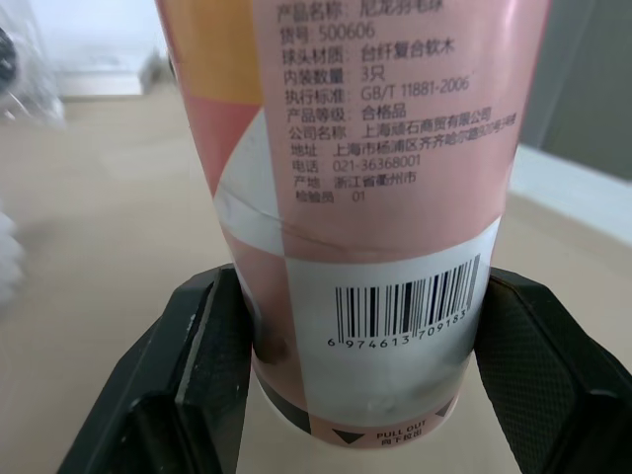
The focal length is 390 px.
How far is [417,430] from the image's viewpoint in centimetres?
8.5

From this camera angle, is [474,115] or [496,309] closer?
[474,115]

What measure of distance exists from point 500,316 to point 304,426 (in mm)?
49

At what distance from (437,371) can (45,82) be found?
412 mm

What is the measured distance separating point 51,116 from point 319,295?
15.02 inches

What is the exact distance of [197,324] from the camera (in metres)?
0.066

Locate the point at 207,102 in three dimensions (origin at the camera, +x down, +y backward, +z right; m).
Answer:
(-0.021, -0.058, -0.017)

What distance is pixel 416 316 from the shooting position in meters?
0.067

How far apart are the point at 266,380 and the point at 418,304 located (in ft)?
0.142

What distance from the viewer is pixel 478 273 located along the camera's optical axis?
70 mm

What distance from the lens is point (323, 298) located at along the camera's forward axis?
0.213ft

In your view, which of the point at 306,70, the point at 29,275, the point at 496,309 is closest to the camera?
the point at 306,70

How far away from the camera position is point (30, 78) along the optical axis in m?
0.332

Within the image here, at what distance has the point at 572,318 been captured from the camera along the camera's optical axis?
0.067 meters

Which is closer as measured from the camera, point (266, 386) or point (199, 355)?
point (199, 355)

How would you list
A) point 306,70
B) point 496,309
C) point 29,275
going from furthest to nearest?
point 29,275
point 496,309
point 306,70

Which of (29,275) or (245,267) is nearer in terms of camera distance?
(245,267)

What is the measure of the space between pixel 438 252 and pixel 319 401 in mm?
41

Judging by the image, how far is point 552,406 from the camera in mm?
62

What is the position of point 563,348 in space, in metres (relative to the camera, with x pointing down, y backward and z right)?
(0.018, -0.061, 0.039)

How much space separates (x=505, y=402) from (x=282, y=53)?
7.5cm

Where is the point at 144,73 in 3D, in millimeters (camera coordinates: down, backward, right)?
(-184, -426, -193)

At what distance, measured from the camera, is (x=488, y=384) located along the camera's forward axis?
0.272ft
